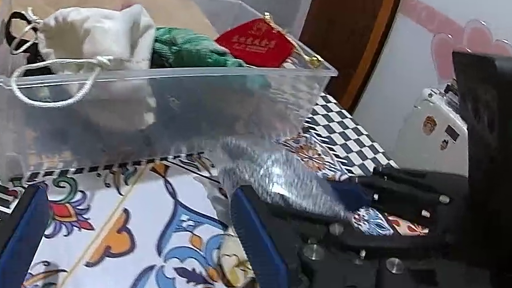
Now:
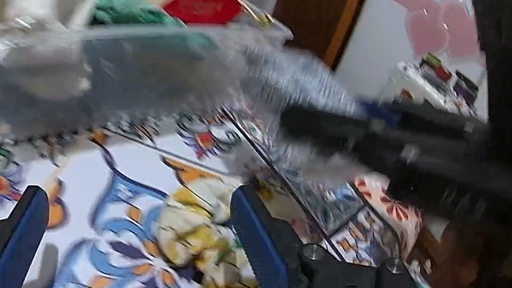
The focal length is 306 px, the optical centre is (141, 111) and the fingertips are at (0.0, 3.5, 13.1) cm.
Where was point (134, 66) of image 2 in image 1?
[197, 102]
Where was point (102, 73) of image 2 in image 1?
[168, 108]
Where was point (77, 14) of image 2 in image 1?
[140, 46]
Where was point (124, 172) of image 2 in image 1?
[185, 202]
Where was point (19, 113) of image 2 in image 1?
[83, 142]
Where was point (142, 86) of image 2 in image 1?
[201, 121]
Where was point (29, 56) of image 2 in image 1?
[105, 92]
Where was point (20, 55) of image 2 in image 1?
[97, 90]
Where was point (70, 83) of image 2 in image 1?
[137, 117]
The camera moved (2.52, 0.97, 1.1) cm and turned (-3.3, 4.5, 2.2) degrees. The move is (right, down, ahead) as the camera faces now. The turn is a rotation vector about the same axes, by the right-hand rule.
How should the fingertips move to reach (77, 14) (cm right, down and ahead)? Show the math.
Same point in image 1: (140, 46)
Lens distortion: too large to triangulate
Estimated depth: about 21.1 cm
Right of the camera: about -4.6 cm
Down from the camera: about -7.0 cm
Offset = (right, down, depth) - fingertips = (-4.6, -7.0, 21.1) - (0.0, 3.5, 13.1) = (-4.6, -10.5, 8.0) cm
Would the fingertips close on that exact spot? no
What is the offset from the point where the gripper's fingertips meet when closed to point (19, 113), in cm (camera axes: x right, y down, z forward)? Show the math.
Same point in image 1: (83, 142)
Lens distortion: too large to triangulate
Estimated depth: about 16.8 cm
Right of the camera: about -7.1 cm
Down from the camera: about 0.1 cm
Offset = (right, down, depth) - fingertips = (-7.1, 0.1, 16.8) - (0.0, 3.5, 13.1) = (-7.1, -3.4, 3.7) cm
Would the fingertips close on that exact spot? no
